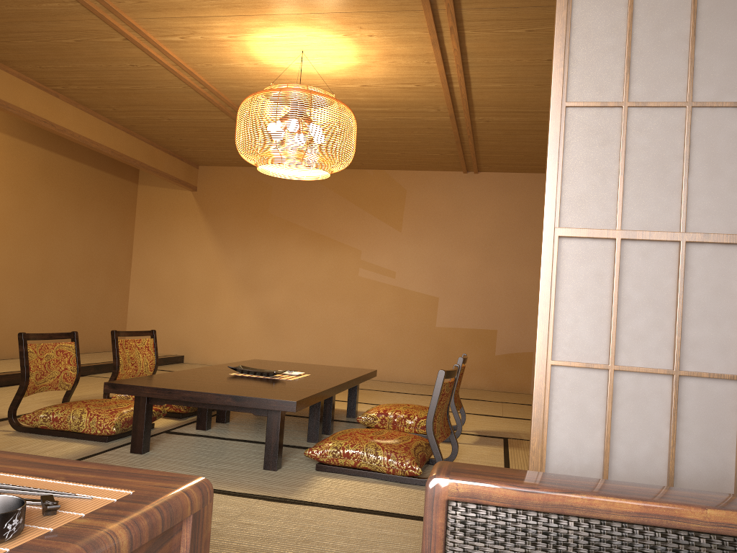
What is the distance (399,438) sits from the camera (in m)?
3.24

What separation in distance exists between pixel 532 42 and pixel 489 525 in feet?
11.6

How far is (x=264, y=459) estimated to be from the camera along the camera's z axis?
121 inches

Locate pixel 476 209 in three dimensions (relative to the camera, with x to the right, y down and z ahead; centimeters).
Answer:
(125, -93, 738)

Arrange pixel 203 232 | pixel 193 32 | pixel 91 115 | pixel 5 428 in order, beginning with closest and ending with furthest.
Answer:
pixel 5 428 → pixel 193 32 → pixel 91 115 → pixel 203 232

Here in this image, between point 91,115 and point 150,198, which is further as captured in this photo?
point 150,198

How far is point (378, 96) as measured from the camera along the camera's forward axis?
16.6ft

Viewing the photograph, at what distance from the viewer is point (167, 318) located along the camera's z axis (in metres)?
8.09

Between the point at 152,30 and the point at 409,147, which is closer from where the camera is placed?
the point at 152,30

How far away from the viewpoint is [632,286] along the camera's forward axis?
235 centimetres

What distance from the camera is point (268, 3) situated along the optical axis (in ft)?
11.9

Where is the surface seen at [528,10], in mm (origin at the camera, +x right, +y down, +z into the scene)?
(878, -1528, 3499)

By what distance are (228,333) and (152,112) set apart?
2975mm

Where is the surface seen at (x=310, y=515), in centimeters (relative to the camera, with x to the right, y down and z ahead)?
(-22, 86, 244)

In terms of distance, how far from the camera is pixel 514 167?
7055 millimetres

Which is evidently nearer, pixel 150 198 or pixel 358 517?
pixel 358 517

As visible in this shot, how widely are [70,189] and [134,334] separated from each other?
3.14m

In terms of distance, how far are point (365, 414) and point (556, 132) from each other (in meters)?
2.99

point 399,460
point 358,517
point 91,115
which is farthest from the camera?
point 91,115

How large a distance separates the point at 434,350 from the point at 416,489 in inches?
178

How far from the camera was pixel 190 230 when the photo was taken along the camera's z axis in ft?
26.5

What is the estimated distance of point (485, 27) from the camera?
3.74m

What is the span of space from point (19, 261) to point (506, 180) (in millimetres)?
5227
